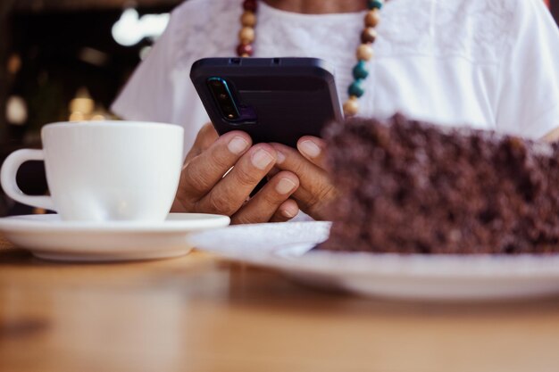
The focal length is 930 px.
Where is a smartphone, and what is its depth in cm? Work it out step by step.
Location: (267, 95)
Edge pixels: (194, 85), (340, 104)
Size in pixels = √((340 - 194)² + (104 - 85)²) = 147 px
Actual size ≈ 8.5 cm
Depth = focal length · actual size / size in pixels = 930 · 8.5 / 147 = 53.8 cm
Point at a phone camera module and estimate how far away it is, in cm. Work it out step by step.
Location: (223, 98)
Edge pixels: (212, 78), (234, 119)
Size in pixels = √((234 - 212)² + (119 - 78)²) = 47 px
Actual size ≈ 2.8 cm
Depth = focal length · actual size / size in pixels = 930 · 2.8 / 47 = 55.4 cm
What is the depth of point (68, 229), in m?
0.415
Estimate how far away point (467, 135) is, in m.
0.387
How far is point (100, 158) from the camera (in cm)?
44.9
